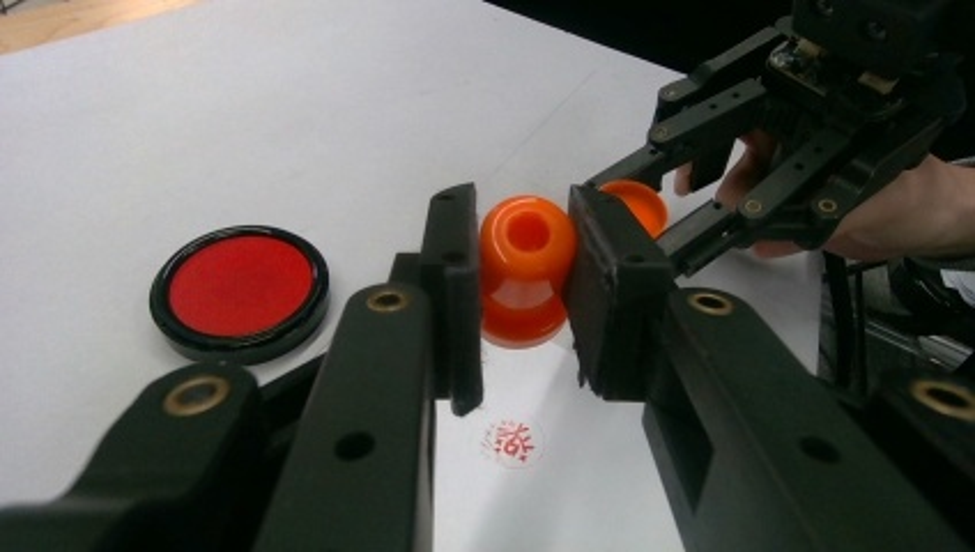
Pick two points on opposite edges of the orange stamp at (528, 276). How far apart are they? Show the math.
True size ~ 3.1 cm
Edge pixels: (528, 196), (528, 346)
Apparent size = 346 - 196 = 150 px
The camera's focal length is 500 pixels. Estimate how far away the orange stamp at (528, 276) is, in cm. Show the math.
Depth = focal length * true size / apparent size = 500 * 3.1 / 150 = 10.3 cm
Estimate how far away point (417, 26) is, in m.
0.44
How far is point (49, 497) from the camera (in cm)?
15.2
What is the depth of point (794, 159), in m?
0.17
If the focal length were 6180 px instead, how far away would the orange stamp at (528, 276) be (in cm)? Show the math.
Depth = focal length * true size / apparent size = 6180 * 3.1 / 150 = 127.7 cm
